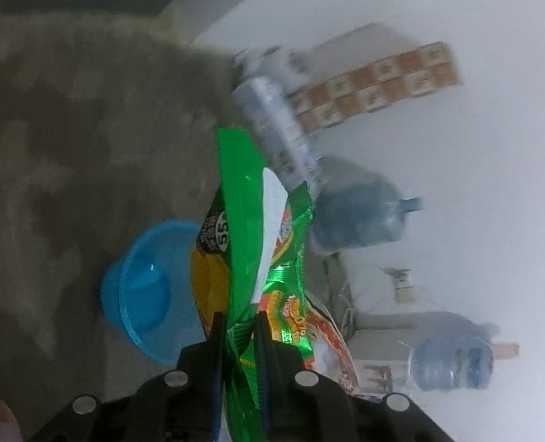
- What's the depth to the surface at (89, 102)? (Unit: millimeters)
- 587 mm
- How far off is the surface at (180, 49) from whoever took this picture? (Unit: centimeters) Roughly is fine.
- 86 cm
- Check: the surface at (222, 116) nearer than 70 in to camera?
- Yes
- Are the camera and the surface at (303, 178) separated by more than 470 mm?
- Yes
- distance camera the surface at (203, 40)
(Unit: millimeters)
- 895 mm
